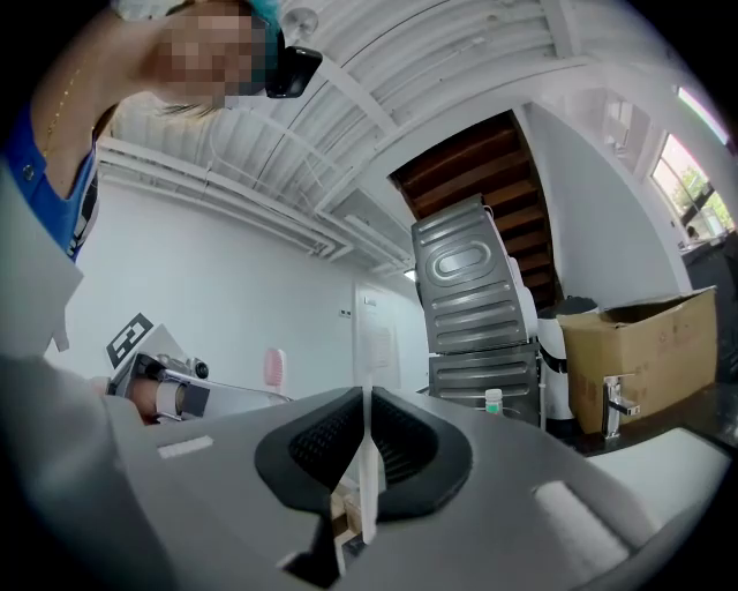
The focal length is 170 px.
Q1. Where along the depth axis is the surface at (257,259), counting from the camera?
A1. 1.82 m

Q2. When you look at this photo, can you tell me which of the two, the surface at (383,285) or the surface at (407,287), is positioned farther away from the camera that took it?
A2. the surface at (407,287)

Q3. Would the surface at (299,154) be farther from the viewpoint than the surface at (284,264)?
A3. no

